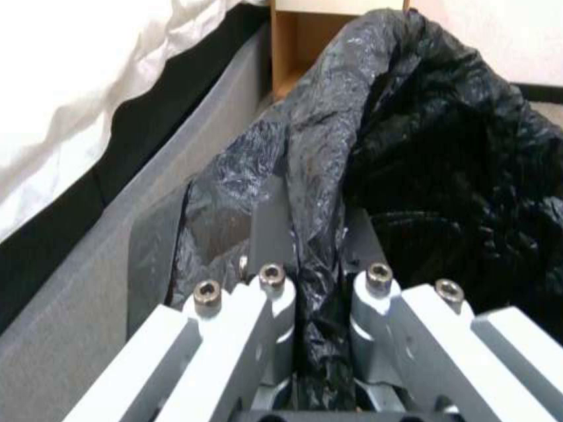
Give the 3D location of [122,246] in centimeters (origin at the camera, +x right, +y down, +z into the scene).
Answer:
(-26.8, 4.5, 53.7)

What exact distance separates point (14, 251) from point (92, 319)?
5.79 inches

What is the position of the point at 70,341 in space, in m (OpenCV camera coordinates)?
(-0.309, 0.143, 0.464)

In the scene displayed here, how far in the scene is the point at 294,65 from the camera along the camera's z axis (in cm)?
123.7

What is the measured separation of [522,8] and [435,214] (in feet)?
4.064

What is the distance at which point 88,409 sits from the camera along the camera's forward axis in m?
0.061

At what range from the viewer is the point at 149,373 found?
0.222ft

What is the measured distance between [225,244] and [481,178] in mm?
143

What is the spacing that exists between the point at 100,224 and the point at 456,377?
22.00 inches

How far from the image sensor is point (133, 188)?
0.577 m

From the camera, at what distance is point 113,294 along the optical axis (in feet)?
1.742

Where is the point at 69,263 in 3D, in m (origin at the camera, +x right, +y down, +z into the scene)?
(-0.312, 0.057, 0.464)

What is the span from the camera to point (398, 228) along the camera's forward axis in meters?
0.188

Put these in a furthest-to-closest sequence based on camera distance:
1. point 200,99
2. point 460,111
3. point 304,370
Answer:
point 200,99 > point 460,111 > point 304,370

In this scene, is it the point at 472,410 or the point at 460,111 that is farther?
the point at 460,111

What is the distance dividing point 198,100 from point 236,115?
0.573ft

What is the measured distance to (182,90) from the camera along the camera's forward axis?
692mm

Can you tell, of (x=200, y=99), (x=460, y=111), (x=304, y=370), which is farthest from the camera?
(x=200, y=99)

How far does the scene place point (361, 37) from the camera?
5.05 inches

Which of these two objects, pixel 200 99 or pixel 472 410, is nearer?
pixel 472 410

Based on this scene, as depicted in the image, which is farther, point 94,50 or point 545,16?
point 545,16

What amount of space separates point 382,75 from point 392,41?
0.015 metres

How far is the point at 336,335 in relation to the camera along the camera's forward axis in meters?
0.093
